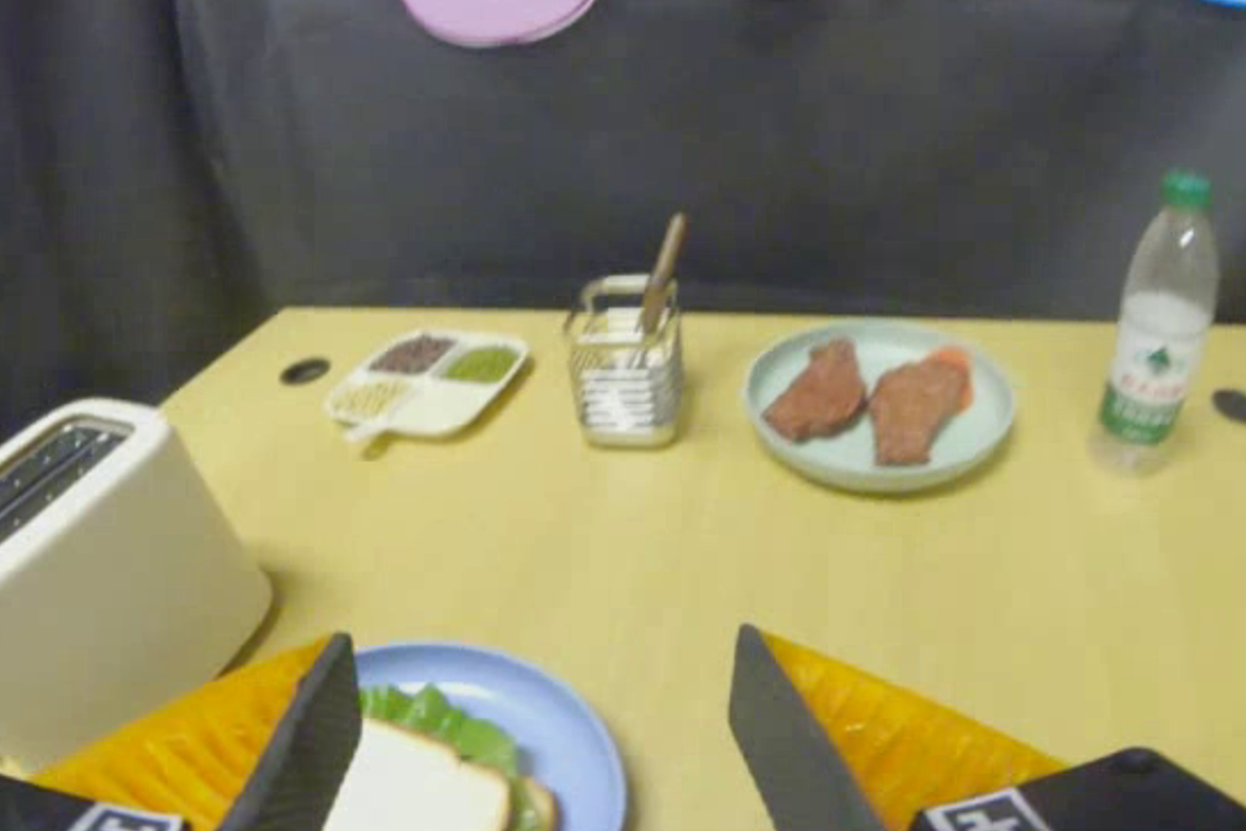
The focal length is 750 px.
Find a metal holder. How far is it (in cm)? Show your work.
Location: (627, 368)
Edge pixels: (566, 365), (681, 358)
Span in the image = sqrt((681 - 566)^2 + (365 - 358)^2) = 115 px
Actual span ≈ 8.5 cm
Depth = focal length * actual span / span in the image = 750 * 8.5 / 115 = 55.4 cm
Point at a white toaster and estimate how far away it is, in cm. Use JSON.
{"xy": [58, 577], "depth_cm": 29.3}
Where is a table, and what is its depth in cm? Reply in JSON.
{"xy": [1132, 586], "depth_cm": 33.0}
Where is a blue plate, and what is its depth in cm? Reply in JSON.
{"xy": [572, 795], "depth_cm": 29.5}
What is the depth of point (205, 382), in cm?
81.7
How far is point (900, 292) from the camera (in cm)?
75.8
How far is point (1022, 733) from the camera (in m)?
0.274
